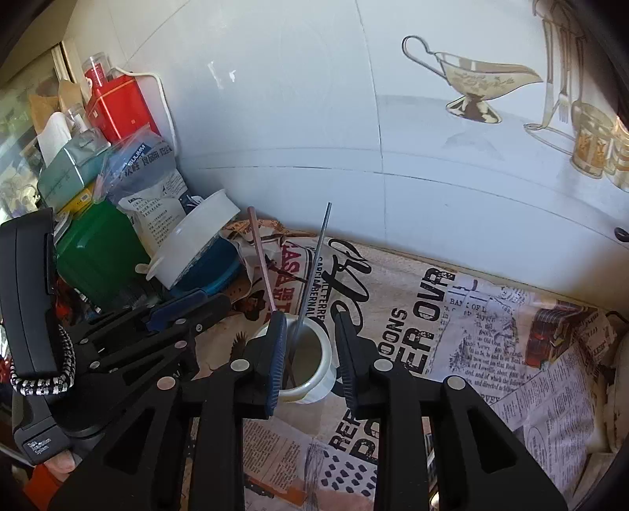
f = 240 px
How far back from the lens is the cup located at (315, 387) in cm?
It's about 20.9 cm away.
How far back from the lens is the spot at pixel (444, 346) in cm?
It's about 27.3 cm away.
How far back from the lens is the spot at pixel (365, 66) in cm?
It's about 17.2 cm away.
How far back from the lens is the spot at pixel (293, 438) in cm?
It's about 24.3 cm away.
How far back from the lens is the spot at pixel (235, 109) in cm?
It's about 27.7 cm away.
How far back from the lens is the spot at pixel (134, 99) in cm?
It's about 29.9 cm away.
